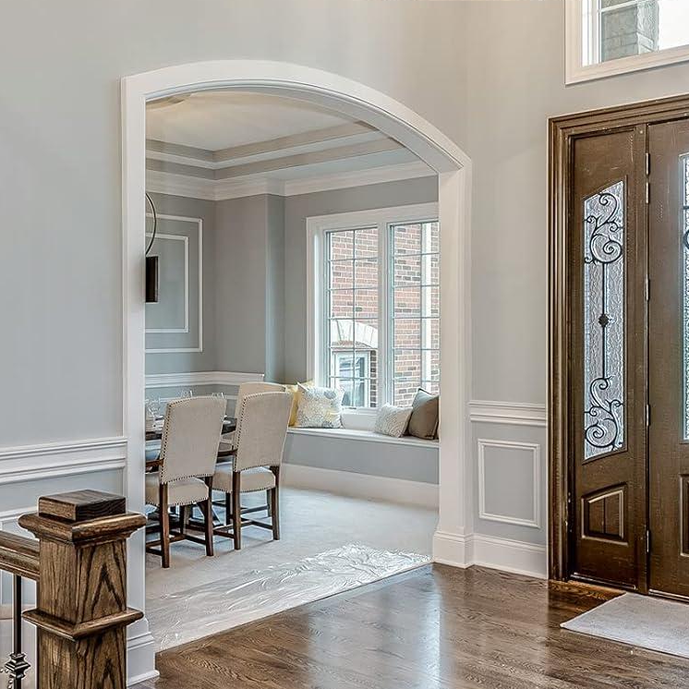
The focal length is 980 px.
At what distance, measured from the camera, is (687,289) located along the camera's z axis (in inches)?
187

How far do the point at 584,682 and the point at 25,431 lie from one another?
232 cm

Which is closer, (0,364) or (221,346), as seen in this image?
(0,364)

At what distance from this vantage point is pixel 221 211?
386 inches

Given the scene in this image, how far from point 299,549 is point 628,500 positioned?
2103mm

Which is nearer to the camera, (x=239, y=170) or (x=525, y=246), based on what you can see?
(x=525, y=246)

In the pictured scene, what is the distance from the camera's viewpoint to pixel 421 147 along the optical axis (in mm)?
5382

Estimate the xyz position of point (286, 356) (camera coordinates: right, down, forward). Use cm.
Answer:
(-55, 10, 947)

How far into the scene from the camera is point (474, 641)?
14.3ft

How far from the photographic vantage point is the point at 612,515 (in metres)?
5.08

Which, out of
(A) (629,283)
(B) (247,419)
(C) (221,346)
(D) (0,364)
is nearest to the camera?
(D) (0,364)

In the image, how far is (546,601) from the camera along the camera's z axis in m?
4.93

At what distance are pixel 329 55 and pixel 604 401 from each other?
224 cm

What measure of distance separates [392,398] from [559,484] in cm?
358

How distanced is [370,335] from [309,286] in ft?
2.62

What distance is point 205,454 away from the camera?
6.09m

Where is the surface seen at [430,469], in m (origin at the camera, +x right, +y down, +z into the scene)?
(0.66, 0.95, 7.65)

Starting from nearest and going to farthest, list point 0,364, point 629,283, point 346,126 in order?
1. point 0,364
2. point 629,283
3. point 346,126

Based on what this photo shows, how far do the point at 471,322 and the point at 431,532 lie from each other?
173 cm

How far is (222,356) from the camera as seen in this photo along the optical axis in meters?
9.79

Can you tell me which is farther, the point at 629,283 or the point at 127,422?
the point at 629,283

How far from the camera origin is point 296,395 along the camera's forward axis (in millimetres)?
8828

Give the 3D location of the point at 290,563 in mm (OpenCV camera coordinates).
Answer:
(-310, 1251, 5789)
